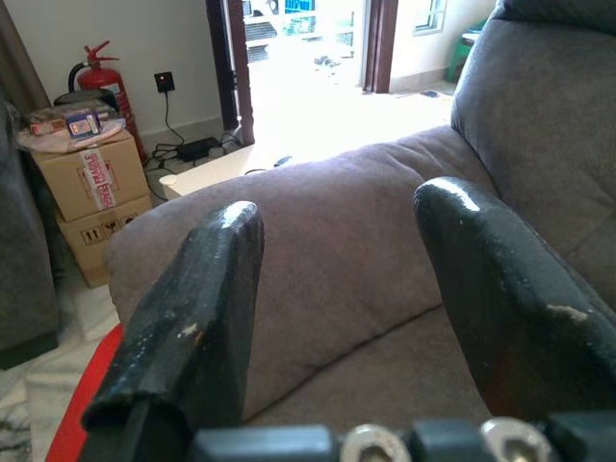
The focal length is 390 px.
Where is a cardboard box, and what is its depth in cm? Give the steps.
Pixel: (90, 180)
Edges: (83, 149), (103, 209)
Apparent size = √((103 − 83)² + (209 − 149)²) = 63 px
Physical size ≈ 16.7 cm
Distance = focal length × physical size / apparent size = 390 × 16.7 / 63 = 103.4 cm
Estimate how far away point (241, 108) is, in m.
1.086
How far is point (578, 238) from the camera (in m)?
0.508
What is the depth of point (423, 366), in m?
0.441
